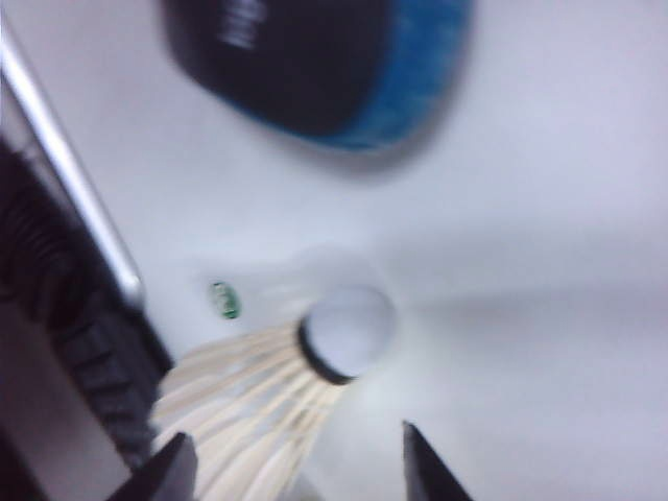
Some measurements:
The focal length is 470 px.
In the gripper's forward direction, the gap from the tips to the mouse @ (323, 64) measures 1in.
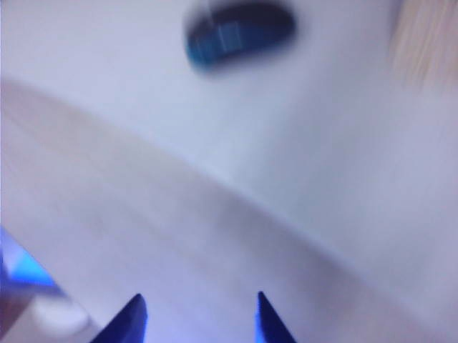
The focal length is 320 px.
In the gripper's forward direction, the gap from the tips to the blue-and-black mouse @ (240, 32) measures 8in.
